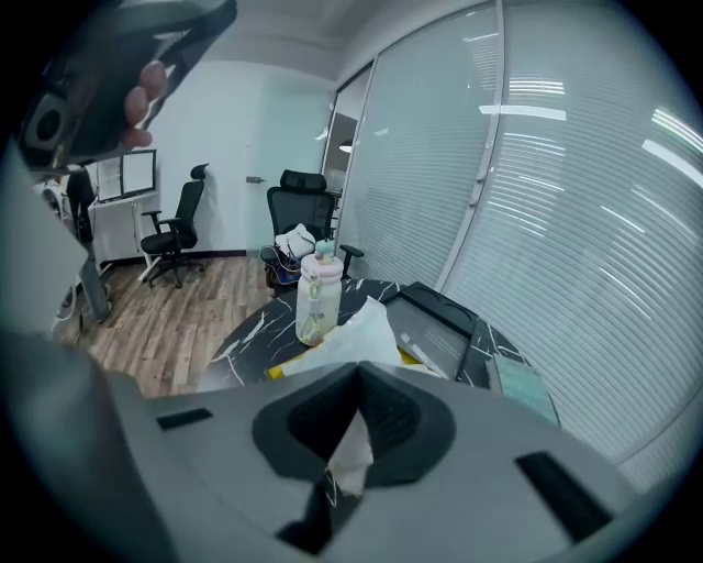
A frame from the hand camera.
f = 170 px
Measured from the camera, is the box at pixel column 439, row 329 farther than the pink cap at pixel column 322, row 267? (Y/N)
Y
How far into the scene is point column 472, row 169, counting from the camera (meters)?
Approx. 0.493 meters
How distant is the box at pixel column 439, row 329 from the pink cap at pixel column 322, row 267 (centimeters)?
Approx. 28.1 centimeters
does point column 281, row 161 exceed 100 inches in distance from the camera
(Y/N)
N
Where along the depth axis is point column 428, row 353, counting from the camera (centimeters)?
Approx. 26.8 centimeters
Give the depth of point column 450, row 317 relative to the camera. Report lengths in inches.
Approx. 13.9 inches
